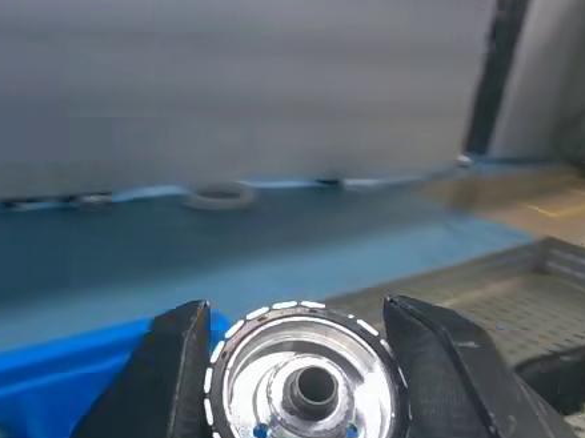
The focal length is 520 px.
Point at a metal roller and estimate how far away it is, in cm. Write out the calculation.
Pixel: (307, 405)
Edges: (207, 418), (407, 407)
Size in the image = √((407 − 207)² + (418 − 407)²) = 200 px
Real size ≈ 3.5 cm
Depth = focal length × real size ÷ size in the image = 520 × 3.5 ÷ 200 = 9.1 cm
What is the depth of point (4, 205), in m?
0.633
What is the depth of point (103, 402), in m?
0.070
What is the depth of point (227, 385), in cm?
9.0
